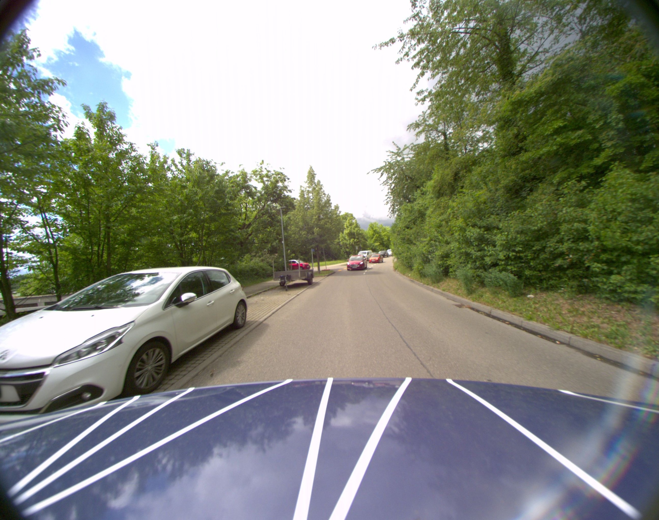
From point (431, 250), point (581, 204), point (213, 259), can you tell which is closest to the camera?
point (581, 204)

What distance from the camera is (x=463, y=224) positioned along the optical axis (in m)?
7.74

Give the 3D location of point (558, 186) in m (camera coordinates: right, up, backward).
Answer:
(4.85, 1.62, -4.92)

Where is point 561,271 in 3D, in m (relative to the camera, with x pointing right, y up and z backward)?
(4.57, -0.17, -4.58)

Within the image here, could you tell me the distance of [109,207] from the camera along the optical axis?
6.86m

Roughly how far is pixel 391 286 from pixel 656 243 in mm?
10138

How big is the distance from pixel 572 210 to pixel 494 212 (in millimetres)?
2359

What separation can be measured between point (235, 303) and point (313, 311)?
9.57 feet

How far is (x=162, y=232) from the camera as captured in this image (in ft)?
29.5

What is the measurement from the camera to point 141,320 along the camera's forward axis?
2857mm

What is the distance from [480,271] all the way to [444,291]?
2.16 meters

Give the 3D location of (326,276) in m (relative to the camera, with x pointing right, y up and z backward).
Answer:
(-0.31, -1.14, -18.81)

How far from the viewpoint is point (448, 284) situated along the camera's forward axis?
966 cm

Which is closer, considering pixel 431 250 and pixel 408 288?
pixel 431 250

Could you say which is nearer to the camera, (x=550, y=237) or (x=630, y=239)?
(x=630, y=239)

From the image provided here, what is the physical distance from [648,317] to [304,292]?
10.0m

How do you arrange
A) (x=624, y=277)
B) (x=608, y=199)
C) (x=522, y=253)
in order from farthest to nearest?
1. (x=522, y=253)
2. (x=608, y=199)
3. (x=624, y=277)

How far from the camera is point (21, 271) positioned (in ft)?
22.5

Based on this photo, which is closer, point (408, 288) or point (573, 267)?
point (573, 267)

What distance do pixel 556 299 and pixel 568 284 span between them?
489 millimetres

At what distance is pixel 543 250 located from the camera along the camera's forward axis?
16.7ft

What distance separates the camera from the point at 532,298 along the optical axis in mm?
5734

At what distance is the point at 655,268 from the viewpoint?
11.5 ft
